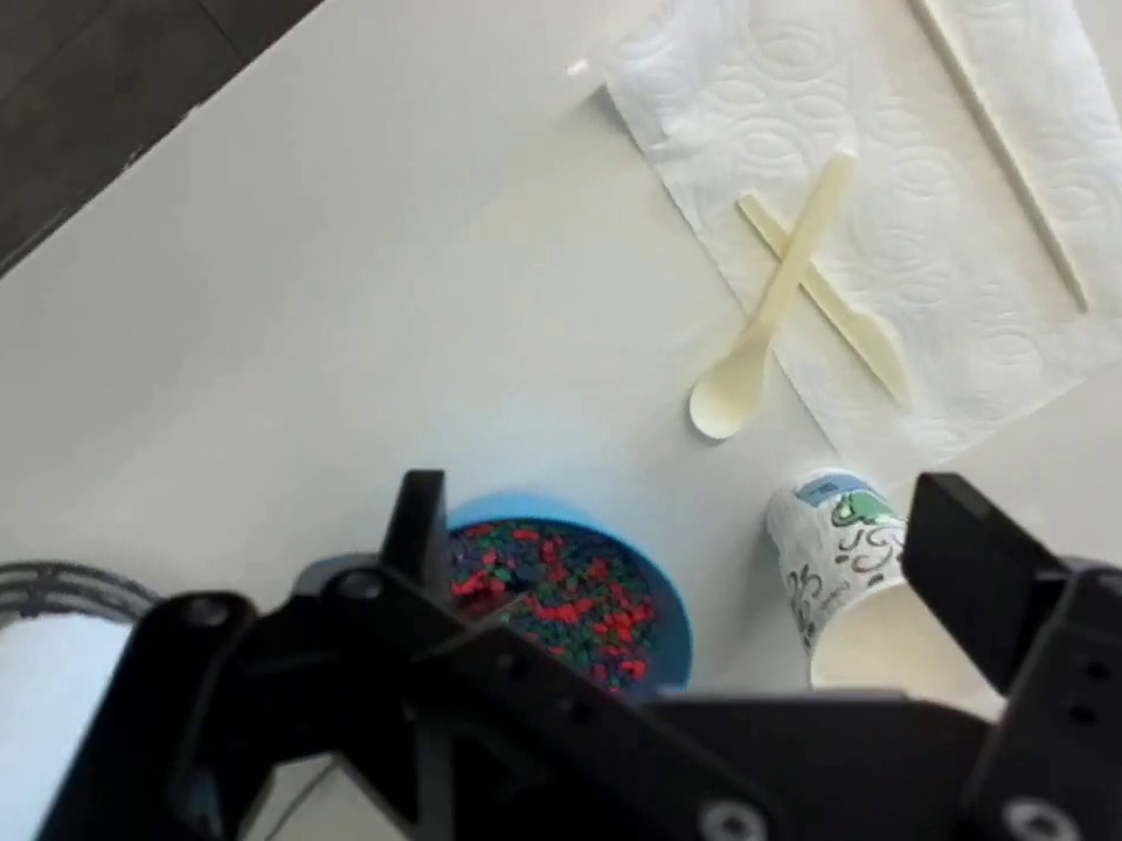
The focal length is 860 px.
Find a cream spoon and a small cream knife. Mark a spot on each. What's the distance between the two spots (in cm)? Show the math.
Cream spoon: pixel (774, 307), depth: about 41.2 cm
Small cream knife: pixel (846, 313), depth: about 41.3 cm
Offset in the image plane: about 3.6 cm
Depth offset = 41.3 - 41.2 = 0.1 cm
Total distance = sqrt(offset in the image plane^2 + depth offset^2) = sqrt(3.6^2 + 0.1^2) = 3.6 cm
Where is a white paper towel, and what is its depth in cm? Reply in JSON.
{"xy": [915, 251], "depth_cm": 40.0}
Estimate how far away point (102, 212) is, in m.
0.384
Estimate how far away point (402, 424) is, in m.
0.435
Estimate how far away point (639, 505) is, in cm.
46.1
